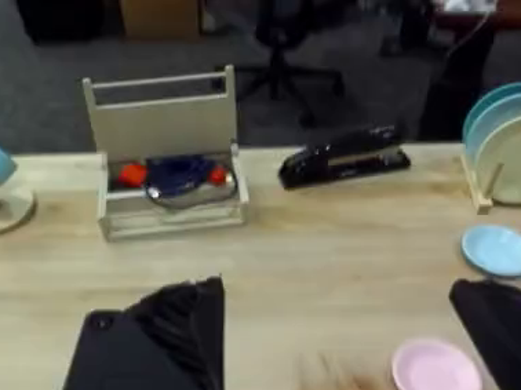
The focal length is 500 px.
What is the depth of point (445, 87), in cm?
152.0
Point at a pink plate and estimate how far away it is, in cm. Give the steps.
Pixel: (437, 376)
Opposite edges: (392, 378), (483, 378)
Apparent size = 483 - 392 = 91 px
Actual size ≈ 8.4 cm
Depth = focal length * actual size / apparent size = 500 * 8.4 / 91 = 46.2 cm
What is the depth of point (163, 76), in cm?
272.9
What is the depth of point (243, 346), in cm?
51.2
